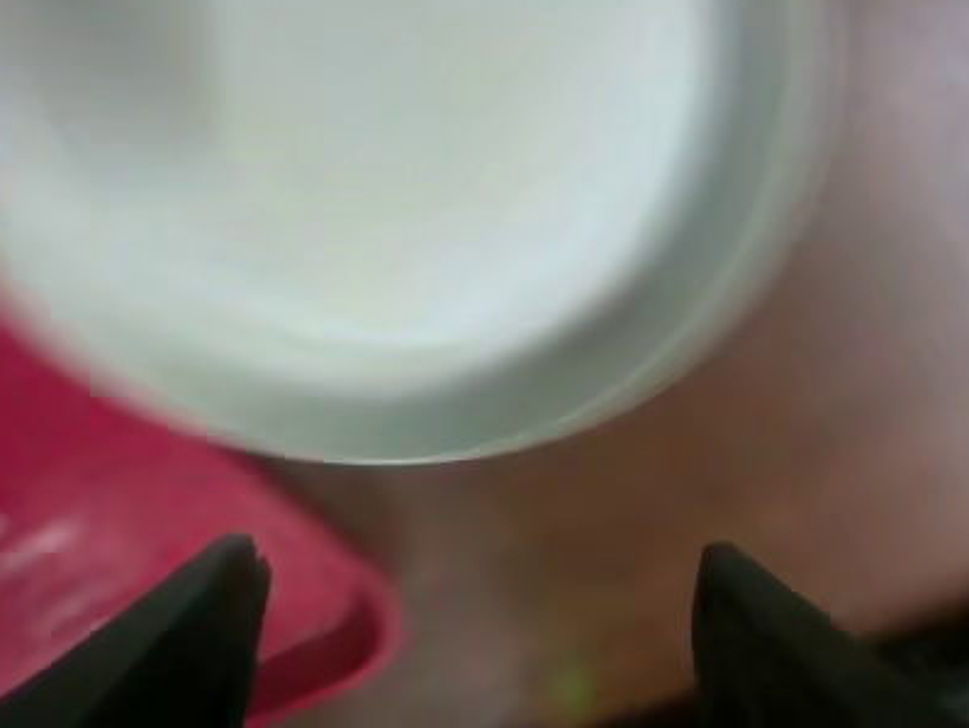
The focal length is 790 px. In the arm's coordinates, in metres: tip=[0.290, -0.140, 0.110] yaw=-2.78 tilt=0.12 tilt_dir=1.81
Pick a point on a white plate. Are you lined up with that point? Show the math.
White plate: pixel (363, 178)
Where the gripper would land: (483, 179)
Gap right in the image: about -0.029 m
Gap up in the image: about 0.000 m
Image right, in the arm's axes = (cos(yaw), sin(yaw)) = (cos(-2.78), sin(-2.78)) = (-0.935, -0.354)
Image up, in the arm's axes = (-sin(yaw), cos(yaw)) = (0.354, -0.935)
Move = gap right * image right + gap up * image up = -0.029 * (-0.935, -0.354) + 0.000 * (0.354, -0.935) = (0.027, 0.010) m
New position = tip + move = (0.290, -0.140) + (0.027, 0.010) = (0.317, -0.130) m
Distance to move = sqrt(0.027^2 + 0.010^2) = 0.029 m
Lined up (within 0.02 m)? 0.029 >= 0.02, so no
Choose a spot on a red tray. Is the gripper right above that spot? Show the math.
Red tray: pixel (71, 500)
Where the gripper would land: (483, 179)
Gap right in the image: about -0.134 m
Gap up in the image: about -0.117 m
Image right, in the arm's axes = (cos(yaw), sin(yaw)) = (cos(-2.78), sin(-2.78)) = (-0.935, -0.354)
Image up, in the arm's axes = (-sin(yaw), cos(yaw)) = (0.354, -0.935)
Move = gap right * image right + gap up * image up = -0.134 * (-0.935, -0.354) + (-0.117) * (0.354, -0.935) = (0.084, 0.157) m
New position = tip + move = (0.290, -0.140) + (0.084, 0.157) = (0.374, 0.017) m
Distance to move = sqrt(0.084^2 + 0.157^2) = 0.178 m
Lined up (within 0.02 m)? 0.178 >= 0.02, so no
